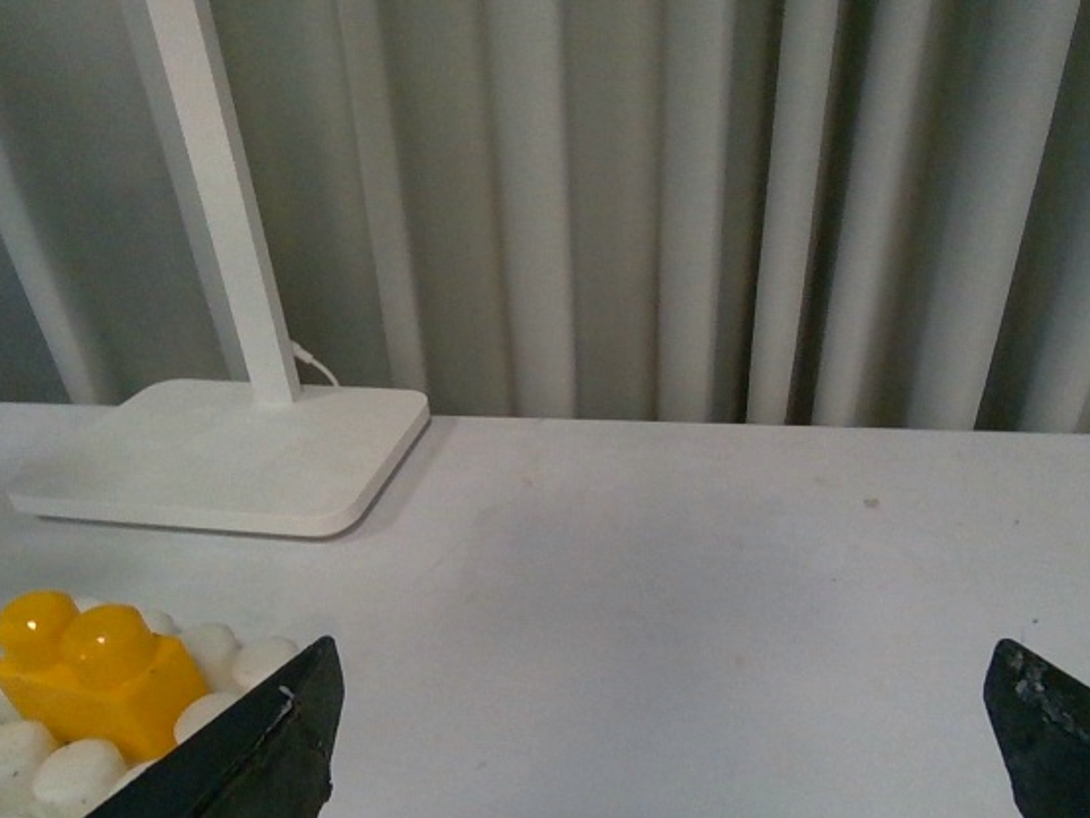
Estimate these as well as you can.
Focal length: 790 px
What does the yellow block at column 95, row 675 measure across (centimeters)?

6.4 centimeters

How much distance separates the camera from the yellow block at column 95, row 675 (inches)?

9.8 inches

